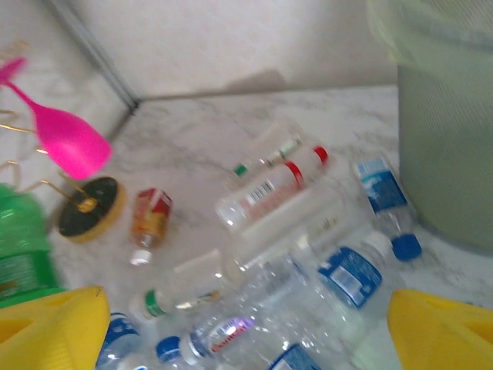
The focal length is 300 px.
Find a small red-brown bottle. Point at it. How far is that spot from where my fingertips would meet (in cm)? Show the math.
Where the fingertips would meet: at (248, 304), depth ≈ 9.3 cm
Small red-brown bottle: at (150, 216), depth ≈ 50.8 cm
Forward = object depth - fingertip depth = 50.8 - 9.3 = 41.5 cm
Right of the fingertips ≈ -16.1 cm
Down from the fingertips ≈ 1.2 cm
Straight-line distance = √(forward² + right² + down²) = √(41.5² + (-16.1)² + 1.2²) = 44.5 cm
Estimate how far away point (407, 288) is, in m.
0.366
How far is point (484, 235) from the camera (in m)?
0.328
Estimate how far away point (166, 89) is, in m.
0.825
